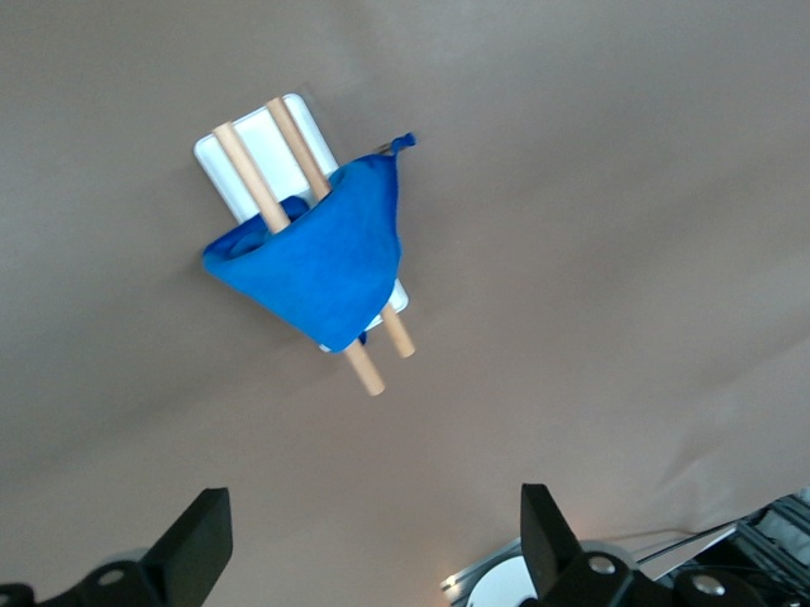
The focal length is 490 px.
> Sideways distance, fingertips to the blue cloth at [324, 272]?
5.2 cm to the left, approximately.
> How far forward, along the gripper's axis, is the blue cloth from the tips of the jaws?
20.3 cm.
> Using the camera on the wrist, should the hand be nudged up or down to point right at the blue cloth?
Should be up.
